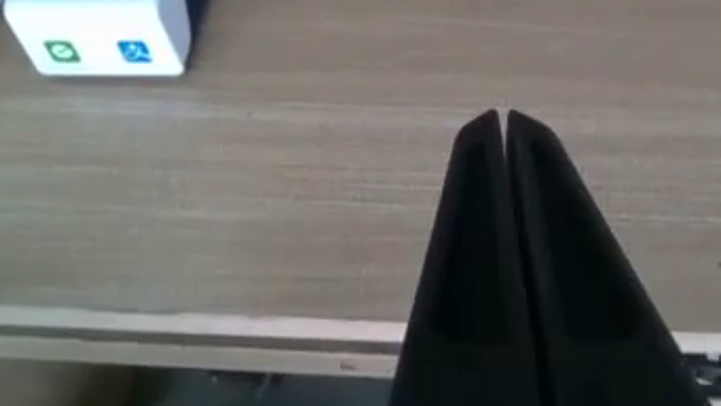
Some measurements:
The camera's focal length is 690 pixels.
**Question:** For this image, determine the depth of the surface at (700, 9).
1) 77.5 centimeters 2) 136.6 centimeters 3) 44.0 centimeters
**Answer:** 3

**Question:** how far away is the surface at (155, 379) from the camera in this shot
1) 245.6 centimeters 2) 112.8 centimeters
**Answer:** 2

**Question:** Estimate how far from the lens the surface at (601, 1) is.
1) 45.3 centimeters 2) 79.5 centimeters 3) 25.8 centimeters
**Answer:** 1

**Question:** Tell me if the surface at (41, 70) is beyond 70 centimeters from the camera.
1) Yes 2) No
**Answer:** 2

